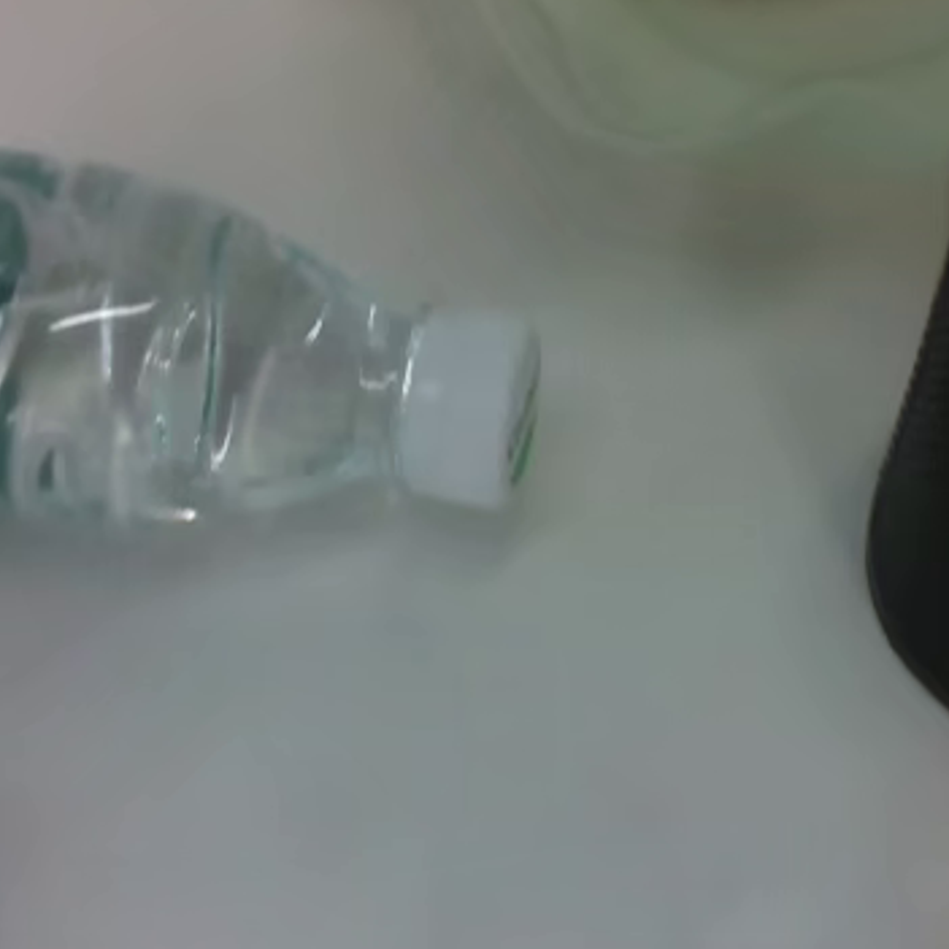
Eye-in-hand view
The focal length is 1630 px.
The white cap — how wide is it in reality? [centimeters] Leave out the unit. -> 2.1
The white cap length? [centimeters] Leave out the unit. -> 3.1
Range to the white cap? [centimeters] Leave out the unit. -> 26.6
